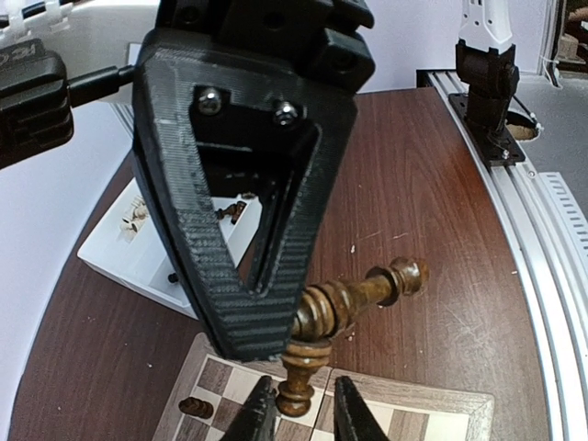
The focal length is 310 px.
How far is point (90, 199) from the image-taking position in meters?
0.57

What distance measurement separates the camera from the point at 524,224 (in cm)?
30.4

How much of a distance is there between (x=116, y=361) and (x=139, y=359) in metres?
0.04

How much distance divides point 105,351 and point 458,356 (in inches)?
16.30

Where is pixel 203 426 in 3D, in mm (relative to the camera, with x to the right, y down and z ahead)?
(-90, 178, 231)

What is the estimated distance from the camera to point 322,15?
0.07 metres

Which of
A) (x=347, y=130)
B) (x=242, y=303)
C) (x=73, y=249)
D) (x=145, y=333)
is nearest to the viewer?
(x=242, y=303)

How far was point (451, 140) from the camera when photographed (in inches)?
16.66

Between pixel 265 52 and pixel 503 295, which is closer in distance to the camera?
pixel 265 52

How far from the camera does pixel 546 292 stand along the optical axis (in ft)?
0.82

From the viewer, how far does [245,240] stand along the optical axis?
0.38 metres

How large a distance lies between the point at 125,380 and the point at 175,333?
0.09m

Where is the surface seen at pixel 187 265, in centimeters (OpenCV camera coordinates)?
(-2.6, 0.8, 6.7)

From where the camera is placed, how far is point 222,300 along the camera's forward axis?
6.7cm

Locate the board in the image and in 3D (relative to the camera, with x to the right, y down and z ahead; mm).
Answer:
(412,422), at (86, 150, 200)

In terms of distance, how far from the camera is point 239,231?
1.185 ft

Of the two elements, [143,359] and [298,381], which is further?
[143,359]

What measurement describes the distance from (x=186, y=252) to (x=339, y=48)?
0.224 ft
